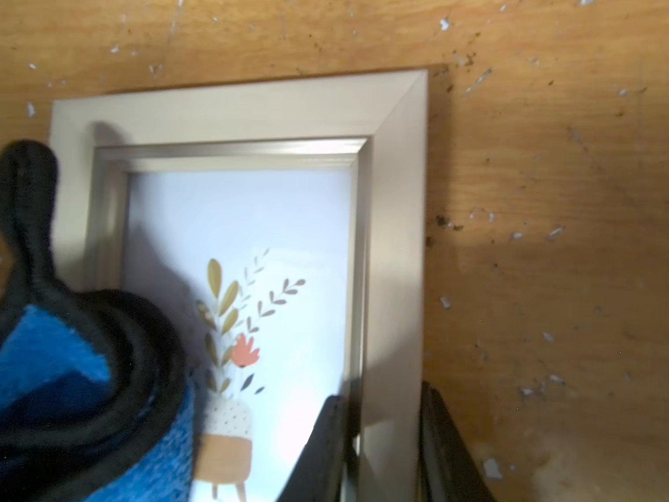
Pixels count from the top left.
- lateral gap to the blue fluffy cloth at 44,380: Left 0.091 metres
